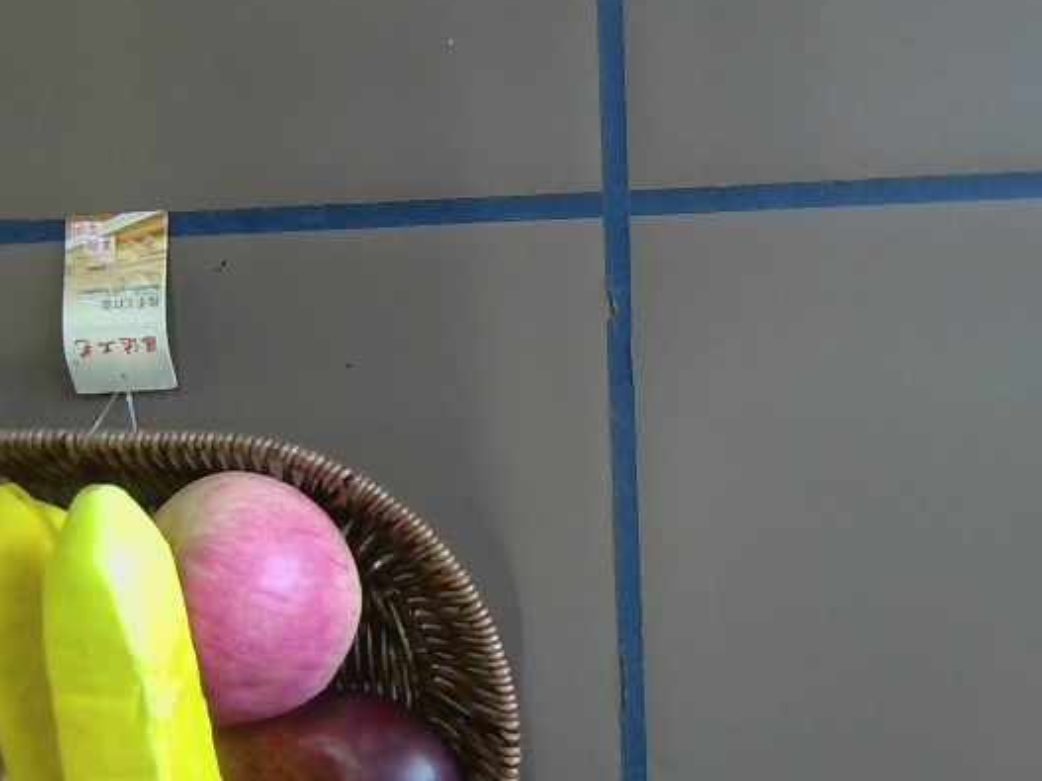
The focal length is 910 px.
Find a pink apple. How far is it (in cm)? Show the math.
Location: (269, 584)
Opposite edges: (235, 472), (300, 702)
Size in the image = sqrt((300 - 235)^2 + (702 - 472)^2) = 239 px
True size: about 7.9 cm
Distance = focal length * true size / size in the image = 910 * 7.9 / 239 = 30.1 cm
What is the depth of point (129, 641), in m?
0.255
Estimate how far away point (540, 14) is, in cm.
35.6
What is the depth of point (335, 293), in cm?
36.6
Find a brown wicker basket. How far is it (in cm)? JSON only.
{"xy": [428, 653], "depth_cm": 35.5}
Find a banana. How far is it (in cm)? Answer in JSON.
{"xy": [133, 722], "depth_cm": 25.3}
